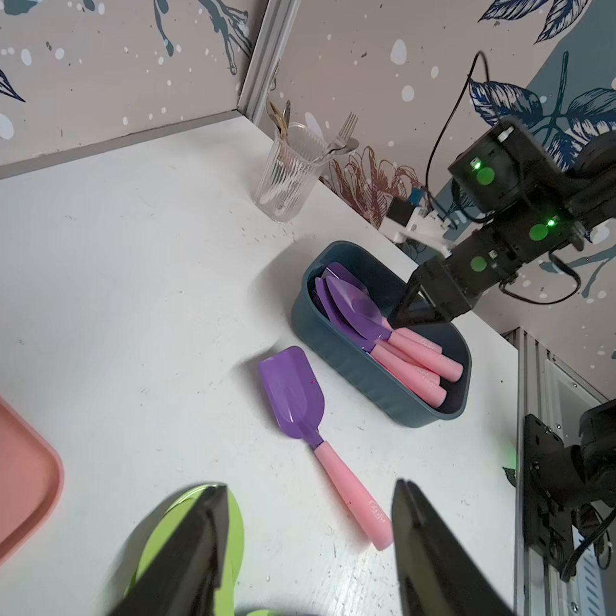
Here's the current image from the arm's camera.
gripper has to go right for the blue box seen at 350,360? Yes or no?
Yes
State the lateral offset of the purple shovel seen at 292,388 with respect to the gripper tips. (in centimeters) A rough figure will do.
For the purple shovel seen at 292,388: 2 cm left.
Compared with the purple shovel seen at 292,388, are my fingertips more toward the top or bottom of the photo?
The fingertips are nearer the bottom of the photo than the purple shovel seen at 292,388.
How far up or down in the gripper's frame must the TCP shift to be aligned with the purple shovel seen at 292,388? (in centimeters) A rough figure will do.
For the arm to point straight at the purple shovel seen at 292,388, its up/down shift in the gripper's frame is 16 cm down.
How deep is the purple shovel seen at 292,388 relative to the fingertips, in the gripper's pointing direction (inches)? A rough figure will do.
Something like 9 in.
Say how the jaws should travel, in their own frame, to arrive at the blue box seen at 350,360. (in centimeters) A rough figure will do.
The TCP reaches the blue box seen at 350,360 after a tool-frame translation of 5 cm right, 15 cm down and 27 cm forward.
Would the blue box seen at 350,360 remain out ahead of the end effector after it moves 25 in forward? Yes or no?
No
